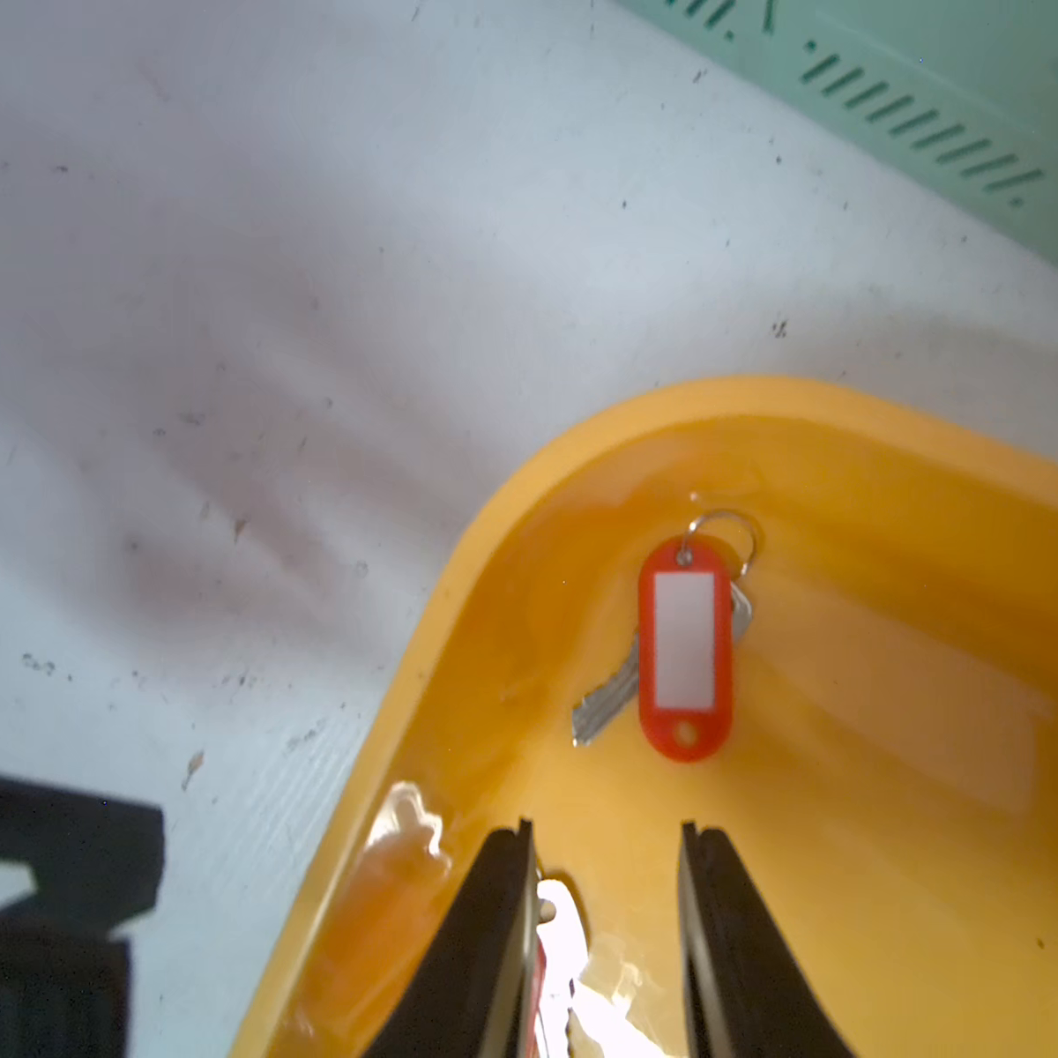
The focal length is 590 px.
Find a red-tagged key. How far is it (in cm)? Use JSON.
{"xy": [684, 578], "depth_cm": 13.9}
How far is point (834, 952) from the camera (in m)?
0.133
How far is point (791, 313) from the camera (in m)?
0.150
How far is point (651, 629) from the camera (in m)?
0.139
